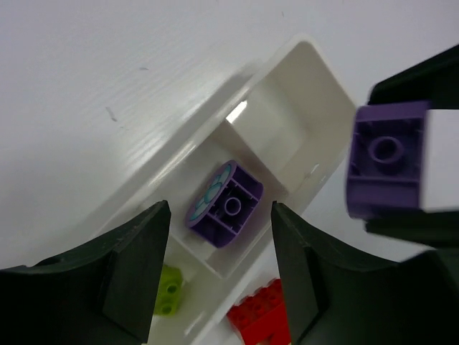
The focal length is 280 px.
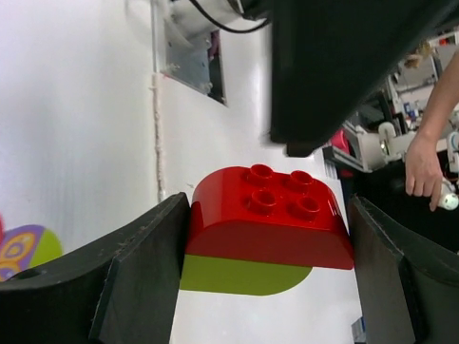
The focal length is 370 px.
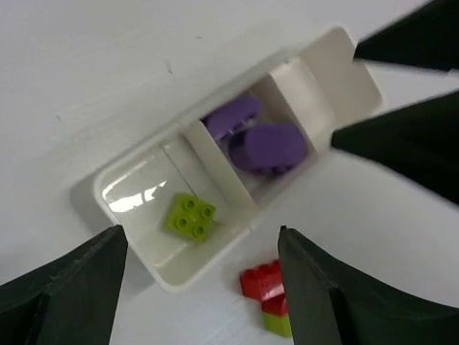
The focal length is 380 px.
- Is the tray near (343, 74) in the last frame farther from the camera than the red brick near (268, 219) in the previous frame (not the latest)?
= Yes
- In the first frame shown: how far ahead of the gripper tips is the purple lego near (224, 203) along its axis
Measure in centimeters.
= 3.4
